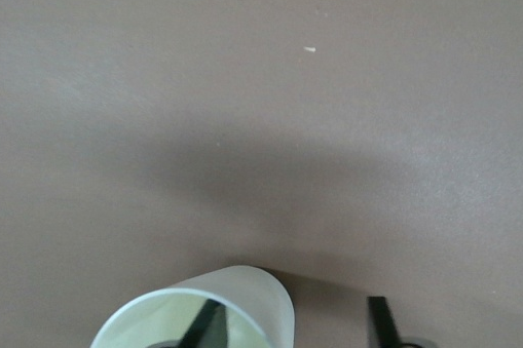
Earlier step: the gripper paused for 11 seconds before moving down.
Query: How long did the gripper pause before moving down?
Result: It paused for 11 seconds.
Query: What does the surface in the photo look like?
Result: It is a plain brown surface with a few tiny pale specks.
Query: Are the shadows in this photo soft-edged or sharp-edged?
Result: Mostly soft-edged
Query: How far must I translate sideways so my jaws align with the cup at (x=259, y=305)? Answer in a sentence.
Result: The lateral move that lines the hand up with the cup at (x=259, y=305) is 1.4 cm to the left.
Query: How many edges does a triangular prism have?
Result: A triangular prism has nine edges.
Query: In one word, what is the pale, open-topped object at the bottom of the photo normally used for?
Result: Drinking
